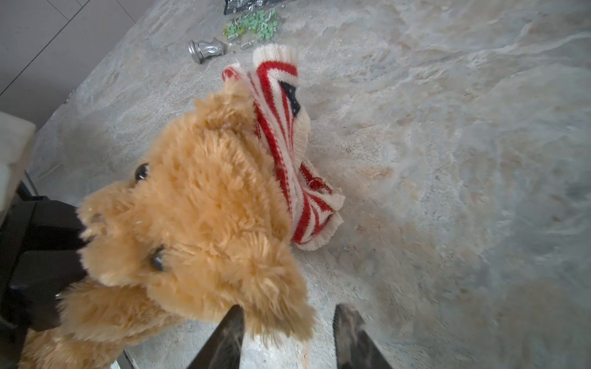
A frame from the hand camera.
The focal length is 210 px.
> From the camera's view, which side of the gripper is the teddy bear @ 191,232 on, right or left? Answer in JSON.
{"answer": "left"}
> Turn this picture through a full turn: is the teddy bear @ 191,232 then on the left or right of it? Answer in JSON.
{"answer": "left"}
